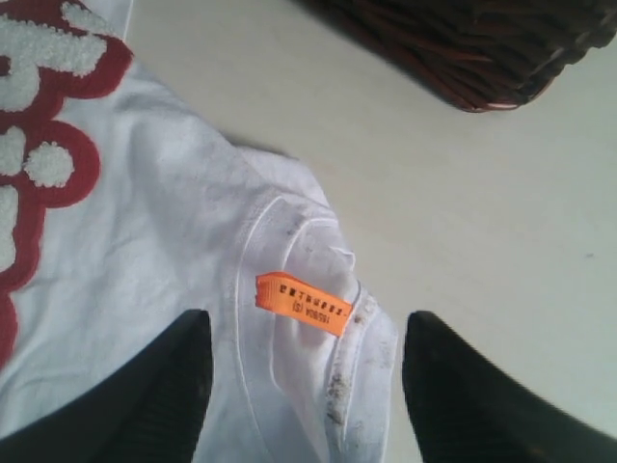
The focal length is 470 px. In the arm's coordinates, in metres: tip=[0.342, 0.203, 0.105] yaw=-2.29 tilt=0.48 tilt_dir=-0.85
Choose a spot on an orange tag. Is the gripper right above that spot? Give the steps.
Orange tag: pixel (283, 294)
Where the gripper would land: (292, 315)
Offset right in the image ≈ -0.005 m
Offset up in the image ≈ 0.009 m
Image right, in the arm's axes = (cos(yaw), sin(yaw)) = (cos(-2.29), sin(-2.29)) = (-0.659, -0.752)
Image up, in the arm's axes = (-sin(yaw), cos(yaw)) = (0.752, -0.659)
Move = offset right × image right + offset up × image up = -0.005 × (-0.659, -0.752) + 0.009 × (0.752, -0.659) = (0.010, -0.002) m
Target = tip + move = (0.342, 0.203) + (0.010, -0.002) = (0.352, 0.201) m
Distance to move = √(0.010² + (-0.002)²) = 0.010 m
Lined up (within 0.02 m)? 0.010 < 0.02, so yes
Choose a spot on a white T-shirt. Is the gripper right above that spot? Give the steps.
White T-shirt: pixel (187, 216)
Where the gripper would land: (292, 315)
Offset right in the image ≈ -0.054 m
Offset up in the image ≈ 0.046 m
Image right, in the arm's axes = (cos(yaw), sin(yaw)) = (cos(-2.29), sin(-2.29)) = (-0.659, -0.752)
Image up, in the arm's axes = (-sin(yaw), cos(yaw)) = (0.752, -0.659)
Move = offset right × image right + offset up × image up = -0.054 × (-0.659, -0.752) + 0.046 × (0.752, -0.659) = (0.070, 0.010) m
Target = tip + move = (0.342, 0.203) + (0.070, 0.010) = (0.412, 0.213) m
Distance to move = √(0.070² + 0.010²) = 0.071 m
Lined up (within 0.02 m)? 0.071 ≥ 0.02, so no
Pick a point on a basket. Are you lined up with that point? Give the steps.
Basket: pixel (489, 55)
Where the gripper would land: (292, 315)
Offset right in the image ≈ 0.085 m
Offset up in the image ≈ 0.116 m
Image right, in the arm's axes = (cos(yaw), sin(yaw)) = (cos(-2.29), sin(-2.29)) = (-0.659, -0.752)
Image up, in the arm's axes = (-sin(yaw), cos(yaw)) = (0.752, -0.659)
Move = offset right × image right + offset up × image up = 0.085 × (-0.659, -0.752) + 0.116 × (0.752, -0.659) = (0.031, -0.140) m
Target = tip + move = (0.342, 0.203) + (0.031, -0.140) = (0.373, 0.063) m
Distance to move = √(0.031² + (-0.140)²) = 0.143 m
Lined up (within 0.02 m)? 0.143 ≥ 0.02, so no
